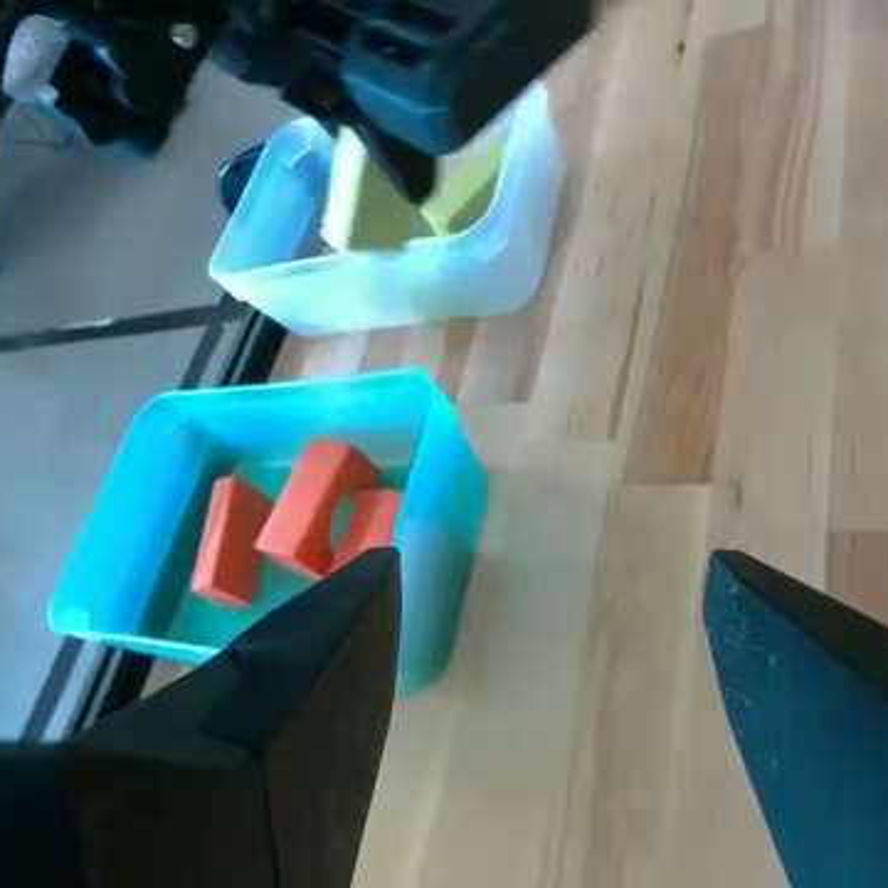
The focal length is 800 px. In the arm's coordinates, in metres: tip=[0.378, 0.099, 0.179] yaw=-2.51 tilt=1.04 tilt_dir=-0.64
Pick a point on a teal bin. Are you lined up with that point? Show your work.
Teal bin: pixel (205, 432)
Going straight down, the gripper lands at: (806, 826)
Offset right in the picture ~ -0.256 m
Offset up in the picture ~ 0.209 m
Picture right, in the arm's axes = (cos(yaw), sin(yaw)) = (cos(-2.51), sin(-2.51)) = (-0.807, -0.590)
Picture up, in the arm's axes = (-sin(yaw), cos(yaw)) = (0.590, -0.807)
Move = offset right * picture right + offset up * picture up = -0.256 * (-0.807, -0.590) + 0.209 * (0.590, -0.807) = (0.330, -0.018) m
Goal = tip + move = (0.378, 0.099) + (0.330, -0.018) = (0.708, 0.081) m
Length of the move = sqrt(0.330**2 + (-0.018)**2) = 0.330 m
Lined up (within 0.02 m)? 0.330 >= 0.02, so no
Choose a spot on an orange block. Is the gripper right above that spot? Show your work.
Orange block: pixel (238, 506)
Going straight down, the gripper lands at: (806, 826)
Offset right in the picture ~ -0.234 m
Offset up in the picture ~ 0.163 m
Picture right, in the arm's axes = (cos(yaw), sin(yaw)) = (cos(-2.51), sin(-2.51)) = (-0.807, -0.590)
Picture up, in the arm's axes = (-sin(yaw), cos(yaw)) = (0.590, -0.807)
Move = offset right * picture right + offset up * picture up = -0.234 * (-0.807, -0.590) + 0.163 * (0.590, -0.807) = (0.285, 0.007) m
Goal = tip + move = (0.378, 0.099) + (0.285, 0.007) = (0.663, 0.106) m
Length of the move = sqrt(0.285**2 + 0.007**2) = 0.285 m
Lined up (within 0.02 m)? 0.285 >= 0.02, so no
